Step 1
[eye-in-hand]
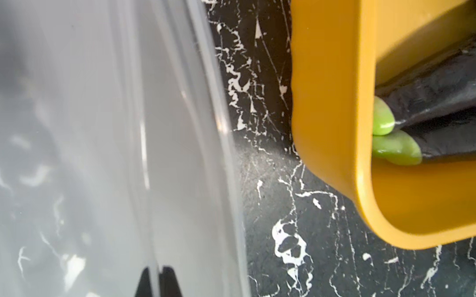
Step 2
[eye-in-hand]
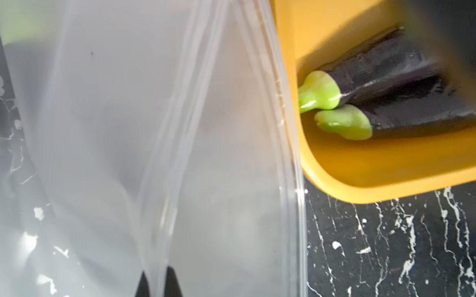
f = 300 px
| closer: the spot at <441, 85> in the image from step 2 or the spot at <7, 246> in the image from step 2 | spot at <7, 246> in the image from step 2 |
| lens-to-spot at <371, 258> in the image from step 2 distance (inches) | 11.7 |
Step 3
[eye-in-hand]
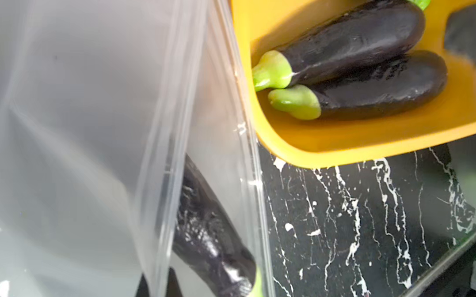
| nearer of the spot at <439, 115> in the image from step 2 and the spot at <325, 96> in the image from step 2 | spot at <325, 96> in the image from step 2 |
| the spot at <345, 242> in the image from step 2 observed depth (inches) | 11.0 |
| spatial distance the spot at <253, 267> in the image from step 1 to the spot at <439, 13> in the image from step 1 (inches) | 8.5 |
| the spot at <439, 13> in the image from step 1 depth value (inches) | 9.6 |
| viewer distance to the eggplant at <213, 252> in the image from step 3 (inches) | 4.5 |
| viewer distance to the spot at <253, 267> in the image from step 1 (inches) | 9.4 |
